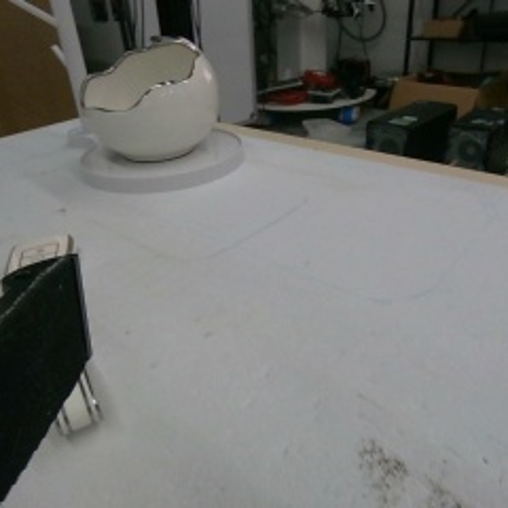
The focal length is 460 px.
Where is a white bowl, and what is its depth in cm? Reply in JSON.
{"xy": [147, 100], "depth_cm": 39.3}
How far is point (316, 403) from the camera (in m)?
0.198
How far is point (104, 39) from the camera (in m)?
2.240
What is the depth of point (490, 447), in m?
0.173
